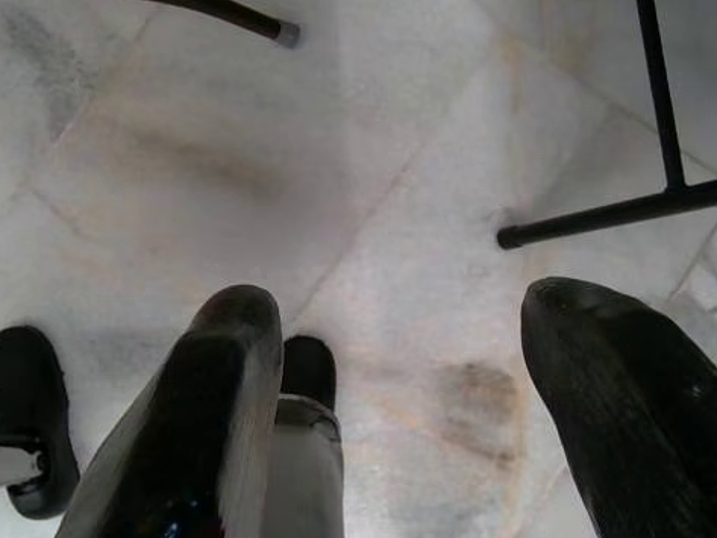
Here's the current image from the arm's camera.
viewer distance to the surface at [360, 0]: 68.0 centimetres
closer: the surface at [534, 338] or the surface at [38, 3]: The surface at [534, 338]
the surface at [53, 8] observed depth: 65.8 centimetres
the surface at [463, 359] ↔ the surface at [397, 369] distance: 7.1 centimetres
depth reading for the surface at [463, 359]: 66.2 centimetres
the surface at [118, 388] observed depth: 64.0 centimetres
the surface at [397, 369] camera range: 65.7 centimetres
